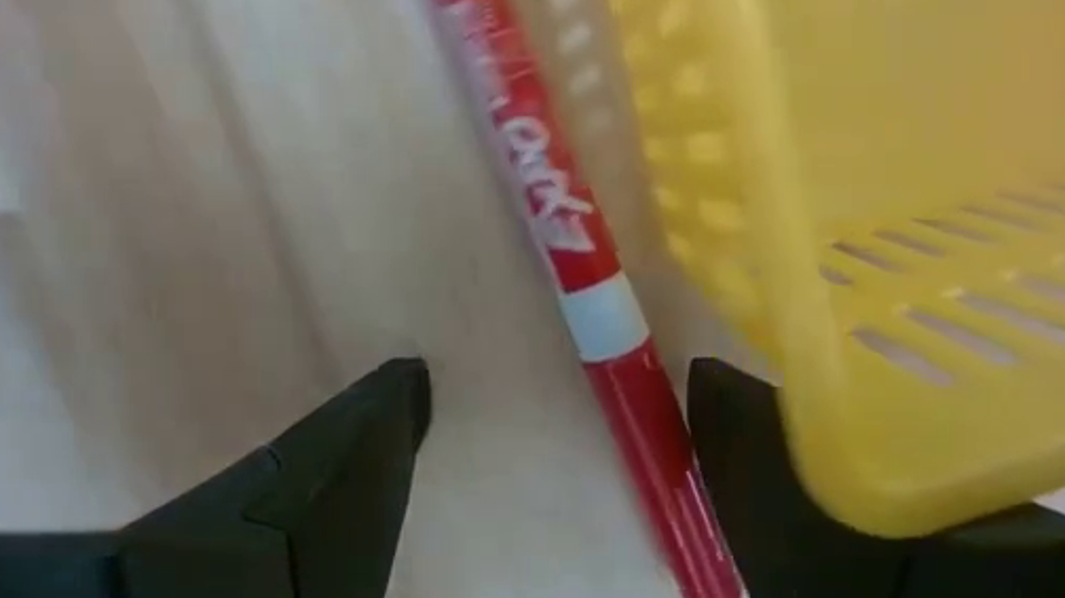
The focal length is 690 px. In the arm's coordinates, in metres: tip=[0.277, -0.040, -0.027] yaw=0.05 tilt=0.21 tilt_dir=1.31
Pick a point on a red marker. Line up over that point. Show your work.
Red marker: pixel (575, 282)
Where the gripper would land: (547, 379)
Offset right in the picture ≈ 0.001 m
Offset up in the picture ≈ 0.019 m
Picture right, in the arm's axes = (cos(yaw), sin(yaw)) = (cos(0.05), sin(0.05)) = (0.999, 0.050)
Picture up, in the arm's axes = (-sin(yaw), cos(yaw)) = (-0.050, 0.999)
Move = offset right * picture right + offset up * picture up = 0.001 * (0.999, 0.050) + 0.019 * (-0.050, 0.999) = (0.000, 0.019) m
Target = tip + move = (0.277, -0.040) + (0.000, 0.019) = (0.277, -0.021) m
Distance to move = sqrt(0.000^2 + 0.019^2) = 0.019 m
Lined up already (within 0.02 m)? 0.019 < 0.02, so yes
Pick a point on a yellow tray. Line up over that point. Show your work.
Yellow tray: pixel (903, 197)
Where the gripper would land: (547, 379)
Offset right in the picture ≈ 0.052 m
Offset up in the picture ≈ 0.029 m
Picture right, in the arm's axes = (cos(yaw), sin(yaw)) = (cos(0.05), sin(0.05)) = (0.999, 0.050)
Picture up, in the arm's axes = (-sin(yaw), cos(yaw)) = (-0.050, 0.999)
Move = offset right * picture right + offset up * picture up = 0.052 * (0.999, 0.050) + 0.029 * (-0.050, 0.999) = (0.050, 0.032) m
Target = tip + move = (0.277, -0.040) + (0.050, 0.032) = (0.327, -0.008) m
Distance to move = sqrt(0.050^2 + 0.032^2) = 0.059 m
Lined up already (within 0.02 m)? 0.059 >= 0.02, so no
